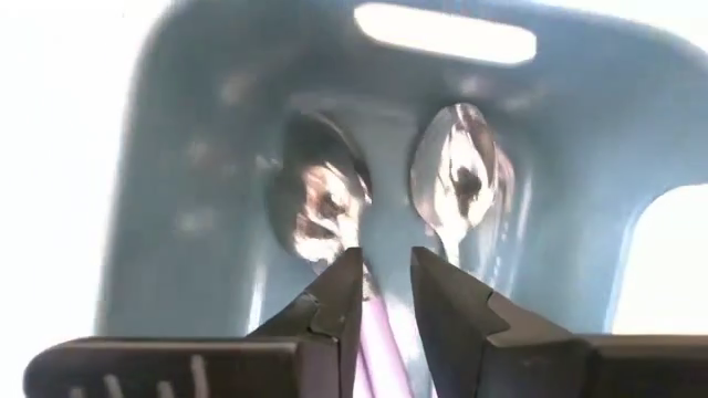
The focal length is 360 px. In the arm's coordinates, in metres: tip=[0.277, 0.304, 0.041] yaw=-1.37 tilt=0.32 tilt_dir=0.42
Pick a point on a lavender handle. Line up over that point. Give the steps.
Lavender handle: at (378, 333)
Where the gripper would land: (388, 244)
Offset right in the picture ≈ -0.004 m
Offset up in the picture ≈ -0.036 m
Picture right, in the arm's axes = (cos(yaw), sin(yaw)) = (cos(-1.37), sin(-1.37)) = (0.199, -0.980)
Picture up, in the arm's axes = (-sin(yaw), cos(yaw)) = (0.980, 0.199)
Move = offset right · picture right + offset up · picture up = -0.004 · (0.199, -0.980) + (-0.036) · (0.980, 0.199) = (-0.036, -0.003) m
Target = tip + move = (0.277, 0.304) + (-0.036, -0.003) = (0.241, 0.301) m
Distance to move = √((-0.036)² + (-0.003)²) = 0.036 m
Already lined up (within 0.02 m)? 0.036 ≥ 0.02, so no
